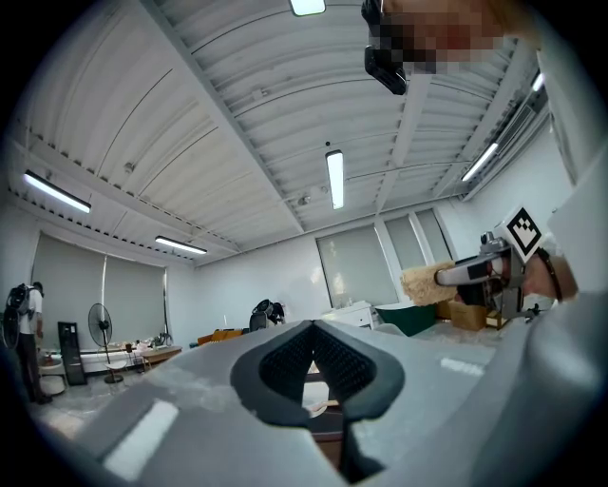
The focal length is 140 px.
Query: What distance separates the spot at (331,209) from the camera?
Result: 9.7 feet
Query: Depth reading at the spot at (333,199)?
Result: 6.8 feet
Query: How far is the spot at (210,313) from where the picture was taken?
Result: 11.3 feet
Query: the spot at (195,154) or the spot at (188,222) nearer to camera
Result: the spot at (195,154)
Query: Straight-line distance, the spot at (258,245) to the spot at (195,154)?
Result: 8.3 feet
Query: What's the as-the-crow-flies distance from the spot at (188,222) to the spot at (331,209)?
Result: 9.2 feet
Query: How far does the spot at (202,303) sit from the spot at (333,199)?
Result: 14.8 feet
